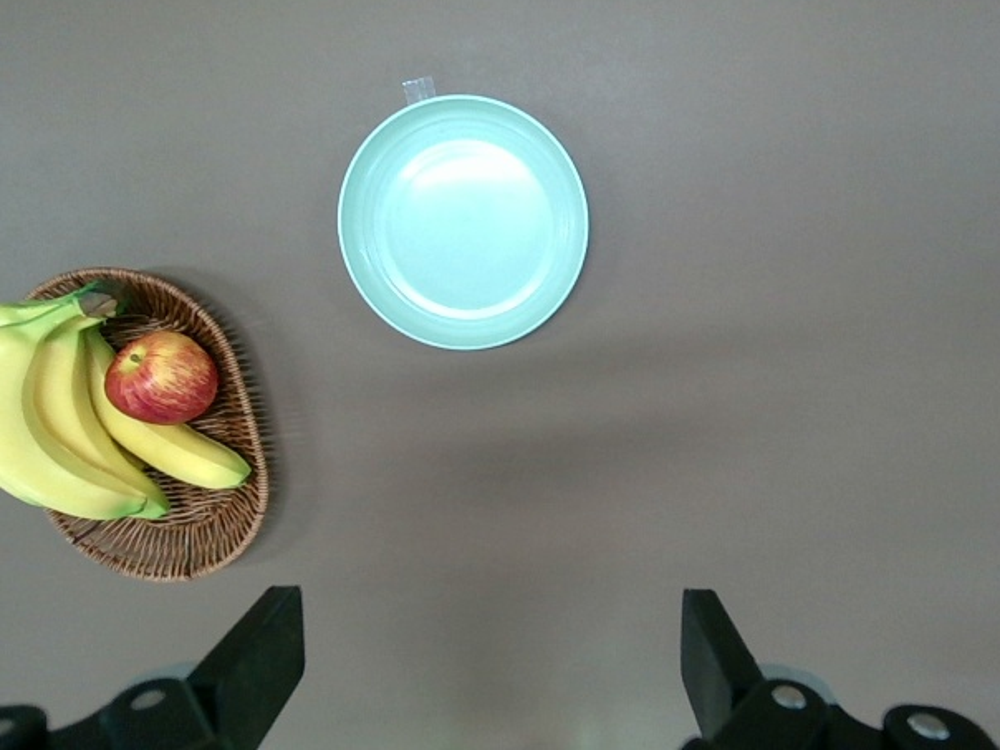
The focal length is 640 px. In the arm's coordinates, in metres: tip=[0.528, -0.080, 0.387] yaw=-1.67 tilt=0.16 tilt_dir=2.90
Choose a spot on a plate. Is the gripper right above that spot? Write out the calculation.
Plate: at (466, 221)
Going straight down, the gripper lands at: (532, 324)
Offset right in the picture ≈ -0.052 m
Offset up in the picture ≈ 0.083 m
Picture right, in the arm's axes = (cos(yaw), sin(yaw)) = (cos(-1.67), sin(-1.67)) = (-0.099, -0.995)
Picture up, in the arm's axes = (-sin(yaw), cos(yaw)) = (0.995, -0.099)
Move = offset right * picture right + offset up * picture up = -0.052 * (-0.099, -0.995) + 0.083 * (0.995, -0.099) = (0.088, 0.044) m
New position = tip + move = (0.528, -0.080) + (0.088, 0.044) = (0.616, -0.036) m
Distance to move = sqrt(0.088^2 + 0.044^2) = 0.098 m
Lined up (within 0.02 m)? 0.098 >= 0.02, so no
